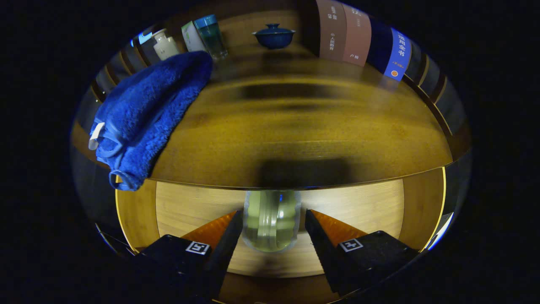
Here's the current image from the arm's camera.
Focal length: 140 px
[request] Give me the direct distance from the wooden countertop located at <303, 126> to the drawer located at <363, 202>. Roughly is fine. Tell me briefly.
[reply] Straight-line distance, the wooden countertop located at <303, 126> to the drawer located at <363, 202>: 178 mm.
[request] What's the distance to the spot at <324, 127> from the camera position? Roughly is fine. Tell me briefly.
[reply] From the lens, the spot at <324, 127> is about 90 mm away.
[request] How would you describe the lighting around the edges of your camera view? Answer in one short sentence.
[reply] The edges of the view are very dark, almost black.
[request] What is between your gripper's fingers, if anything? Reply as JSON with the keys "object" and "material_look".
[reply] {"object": "cup or jar", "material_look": "clear, glass-like"}
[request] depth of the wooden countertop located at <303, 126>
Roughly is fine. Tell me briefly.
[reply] The distance between the lens and the wooden countertop located at <303, 126> is 91 mm.
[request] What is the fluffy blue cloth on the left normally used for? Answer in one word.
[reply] Drying
